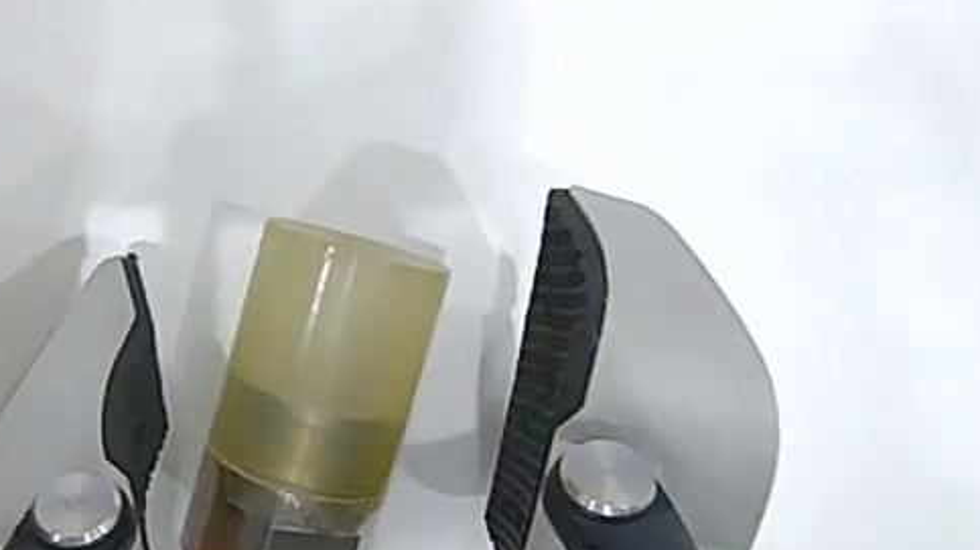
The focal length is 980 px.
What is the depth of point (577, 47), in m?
0.14
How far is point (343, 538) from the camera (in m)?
0.12
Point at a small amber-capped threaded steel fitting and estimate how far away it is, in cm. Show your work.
Pixel: (335, 315)
Opposite edges: (210, 428), (388, 478)
Size in pixels = sqrt((388 - 210)**2 + (478 - 428)**2) = 185 px
True size ~ 2.3 cm
Distance = focal length * true size / size in pixels = 980 * 2.3 / 185 = 12.2 cm
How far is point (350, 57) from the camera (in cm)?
13.3
